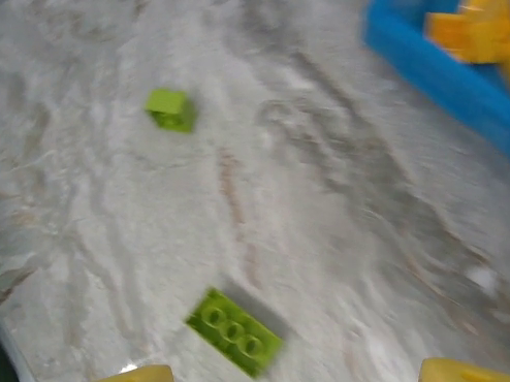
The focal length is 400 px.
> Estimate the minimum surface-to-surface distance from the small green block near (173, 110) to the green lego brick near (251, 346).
approximately 14 cm
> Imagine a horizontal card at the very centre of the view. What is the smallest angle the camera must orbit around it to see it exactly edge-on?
approximately 64°
